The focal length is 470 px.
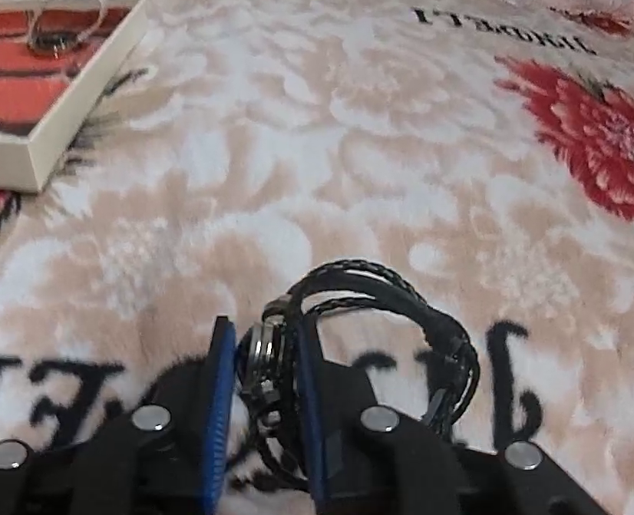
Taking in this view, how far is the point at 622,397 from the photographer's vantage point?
0.18 m

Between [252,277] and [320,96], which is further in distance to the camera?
[320,96]

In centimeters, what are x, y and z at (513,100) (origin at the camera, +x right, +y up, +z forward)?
(17.0, 12.7, 36.0)

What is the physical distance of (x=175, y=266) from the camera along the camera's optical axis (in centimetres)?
20.0

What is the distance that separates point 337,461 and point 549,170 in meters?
0.29

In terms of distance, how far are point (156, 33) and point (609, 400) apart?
1.385 ft

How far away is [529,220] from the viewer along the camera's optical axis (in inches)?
10.04

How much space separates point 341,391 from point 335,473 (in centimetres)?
2.2

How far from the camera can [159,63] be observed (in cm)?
32.7

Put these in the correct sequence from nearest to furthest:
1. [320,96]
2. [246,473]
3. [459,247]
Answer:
[246,473] → [459,247] → [320,96]

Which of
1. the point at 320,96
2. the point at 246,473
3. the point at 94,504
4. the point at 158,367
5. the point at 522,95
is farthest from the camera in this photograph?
the point at 522,95

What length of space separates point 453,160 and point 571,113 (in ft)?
0.59

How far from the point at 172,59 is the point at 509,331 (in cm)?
30.2

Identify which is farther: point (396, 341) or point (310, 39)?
point (310, 39)

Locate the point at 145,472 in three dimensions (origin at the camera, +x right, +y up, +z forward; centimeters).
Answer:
(-2.6, -3.6, 6.7)

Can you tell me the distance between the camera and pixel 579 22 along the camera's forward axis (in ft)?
2.01

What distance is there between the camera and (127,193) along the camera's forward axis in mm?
229

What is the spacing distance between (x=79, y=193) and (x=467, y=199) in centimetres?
21.4

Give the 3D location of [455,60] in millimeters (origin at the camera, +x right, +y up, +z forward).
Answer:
(132, 177, 397)

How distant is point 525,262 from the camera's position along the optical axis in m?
0.23

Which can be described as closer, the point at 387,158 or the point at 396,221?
the point at 396,221

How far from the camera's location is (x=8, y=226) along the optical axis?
204mm

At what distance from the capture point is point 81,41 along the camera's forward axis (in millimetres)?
333
